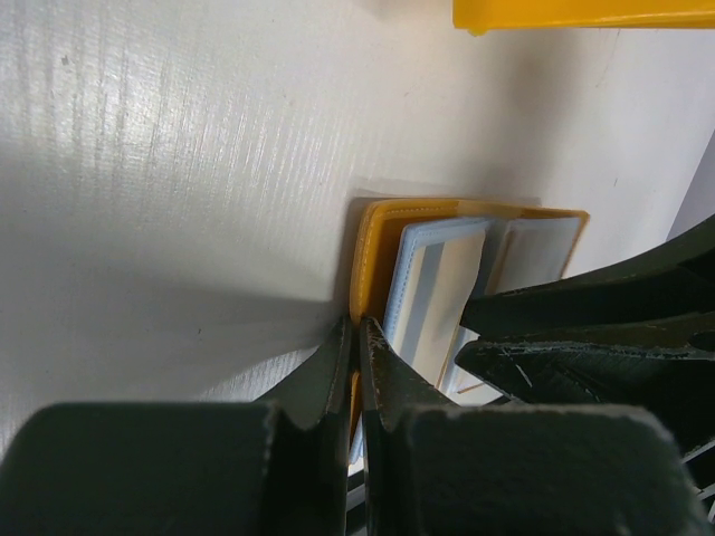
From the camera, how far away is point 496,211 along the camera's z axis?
191mm

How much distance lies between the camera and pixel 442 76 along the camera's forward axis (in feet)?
0.459

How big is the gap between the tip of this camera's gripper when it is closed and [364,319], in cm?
1.3

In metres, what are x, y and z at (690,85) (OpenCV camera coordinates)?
(0.296, -0.170, 0.389)

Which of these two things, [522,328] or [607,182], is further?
[607,182]

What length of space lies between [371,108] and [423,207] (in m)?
0.041

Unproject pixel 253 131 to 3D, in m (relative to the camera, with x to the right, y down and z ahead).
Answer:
(-0.025, -0.033, 0.099)

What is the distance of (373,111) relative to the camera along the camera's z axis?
0.124 metres

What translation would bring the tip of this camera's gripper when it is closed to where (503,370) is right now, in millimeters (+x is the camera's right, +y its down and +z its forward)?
(55, 18, 14)

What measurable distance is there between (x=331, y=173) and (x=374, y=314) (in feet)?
0.175

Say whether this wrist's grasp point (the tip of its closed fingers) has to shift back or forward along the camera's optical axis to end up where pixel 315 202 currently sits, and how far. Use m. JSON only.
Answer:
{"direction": "back", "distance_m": 0.029}

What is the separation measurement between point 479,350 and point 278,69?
0.387 feet

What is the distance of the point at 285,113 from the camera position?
10.4cm

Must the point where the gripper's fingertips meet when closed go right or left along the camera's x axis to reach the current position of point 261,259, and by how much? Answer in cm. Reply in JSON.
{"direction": "left", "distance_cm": 2.4}

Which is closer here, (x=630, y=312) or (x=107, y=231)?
(x=107, y=231)

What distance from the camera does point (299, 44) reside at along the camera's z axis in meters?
0.100

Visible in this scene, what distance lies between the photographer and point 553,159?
22.6cm

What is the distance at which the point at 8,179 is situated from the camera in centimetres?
7.1

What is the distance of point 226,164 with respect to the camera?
9.8 cm

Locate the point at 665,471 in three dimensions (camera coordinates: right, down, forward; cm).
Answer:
(2.1, 1.4, 3.0)

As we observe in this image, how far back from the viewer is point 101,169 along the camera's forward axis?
0.262 feet

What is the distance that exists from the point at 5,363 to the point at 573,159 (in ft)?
0.865

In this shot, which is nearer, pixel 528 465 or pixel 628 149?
pixel 528 465

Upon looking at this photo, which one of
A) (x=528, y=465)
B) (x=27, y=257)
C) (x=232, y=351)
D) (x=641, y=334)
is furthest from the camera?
(x=641, y=334)

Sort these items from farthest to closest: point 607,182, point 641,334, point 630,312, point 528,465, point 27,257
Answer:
point 607,182 → point 630,312 → point 641,334 → point 27,257 → point 528,465

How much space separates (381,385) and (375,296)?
6.4 centimetres

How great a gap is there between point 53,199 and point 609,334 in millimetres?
160
